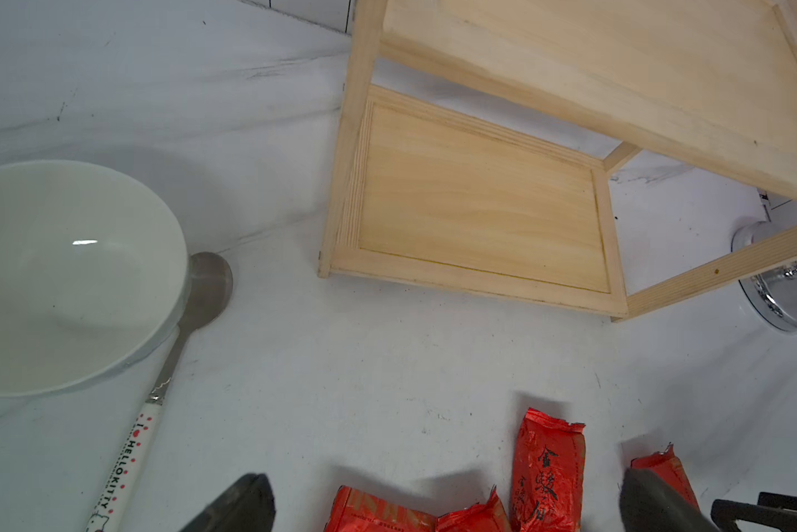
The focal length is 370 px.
Prompt: To get my fingers lined up with the white bowl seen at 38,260, which way and how far do I move sideways? (in m)
Response: My estimate is 0.240 meters to the left.

Prompt: How far off is the spoon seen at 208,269 from the hand's fingertips? (in m)
Response: Around 0.224 meters to the spoon.

Prompt: If I wanted my jaws lined up with the red packet seen at 548,450, how far would I slide sideways? (in m)
Response: 0.089 meters to the right, approximately.

